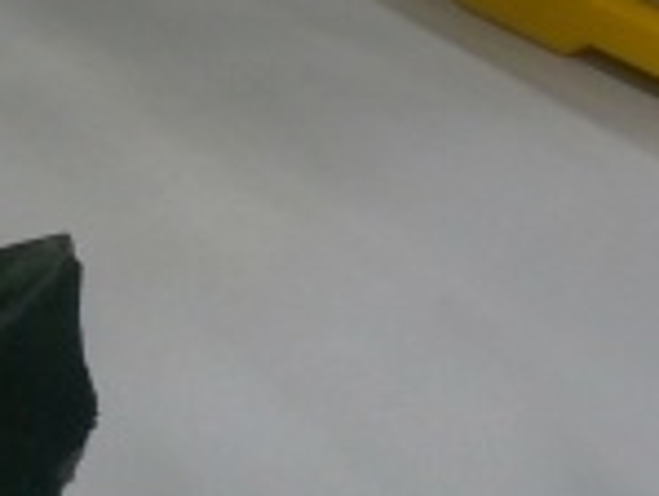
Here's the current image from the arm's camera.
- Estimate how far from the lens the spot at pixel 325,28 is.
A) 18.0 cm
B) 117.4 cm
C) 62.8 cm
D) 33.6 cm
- D)
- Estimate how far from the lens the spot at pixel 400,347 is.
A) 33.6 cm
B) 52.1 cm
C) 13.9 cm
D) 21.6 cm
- D)
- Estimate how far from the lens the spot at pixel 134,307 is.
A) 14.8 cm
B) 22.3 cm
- B)
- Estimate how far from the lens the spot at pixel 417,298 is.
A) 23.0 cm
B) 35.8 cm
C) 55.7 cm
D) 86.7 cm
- A)
